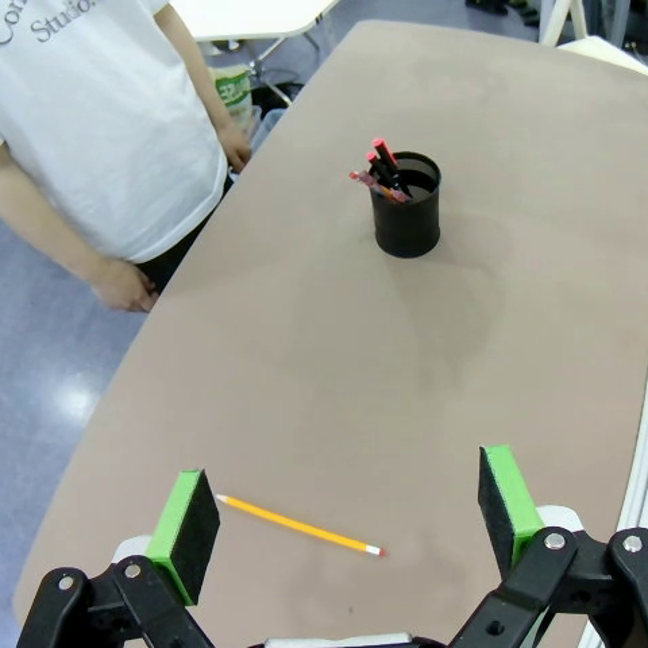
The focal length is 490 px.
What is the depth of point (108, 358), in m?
1.748
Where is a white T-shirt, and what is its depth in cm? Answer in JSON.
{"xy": [76, 81], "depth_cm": 53.2}
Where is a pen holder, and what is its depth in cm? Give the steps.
Position in the image: (407, 226)
Endpoints: (404, 257), (406, 153)
Apparent span = √((406 − 404)² + (257 − 153)²) = 104 px
Physical span ≈ 12.5 cm
Distance from the camera = focal length × physical span / apparent span = 490 × 12.5 / 104 = 58.9 cm
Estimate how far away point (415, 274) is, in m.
0.580
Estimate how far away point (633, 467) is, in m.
0.548
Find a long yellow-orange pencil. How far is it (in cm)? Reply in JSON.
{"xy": [235, 502], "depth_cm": 48.1}
